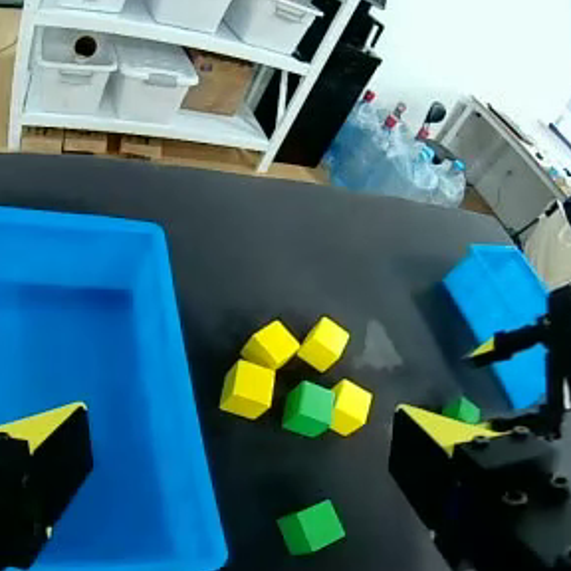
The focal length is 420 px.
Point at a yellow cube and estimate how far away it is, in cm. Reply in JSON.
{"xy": [248, 383], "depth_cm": 29.0}
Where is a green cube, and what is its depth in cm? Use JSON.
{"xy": [310, 528], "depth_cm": 22.7}
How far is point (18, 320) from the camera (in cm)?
27.5
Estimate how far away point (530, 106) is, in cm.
252.5
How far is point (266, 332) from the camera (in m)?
0.327
